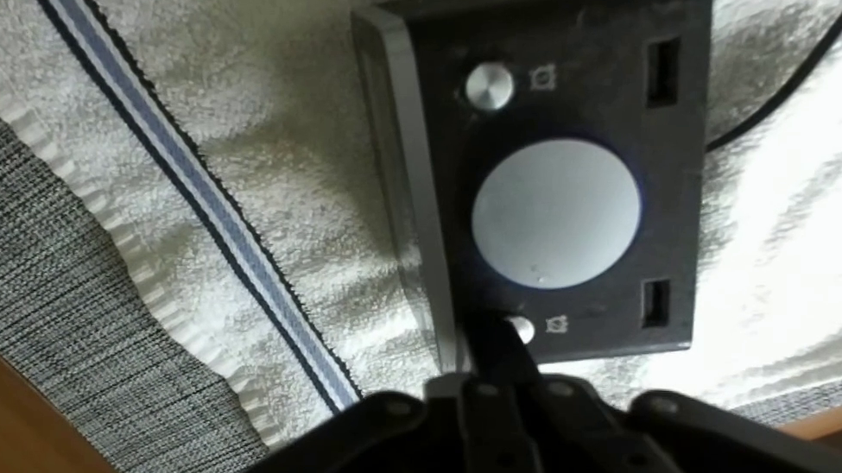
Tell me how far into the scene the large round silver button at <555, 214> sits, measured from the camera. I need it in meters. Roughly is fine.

around 0.15 meters

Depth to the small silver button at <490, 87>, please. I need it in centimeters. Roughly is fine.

around 14 centimeters

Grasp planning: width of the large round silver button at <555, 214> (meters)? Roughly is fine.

around 0.04 meters

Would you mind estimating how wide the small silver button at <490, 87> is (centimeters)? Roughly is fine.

around 1 centimeter

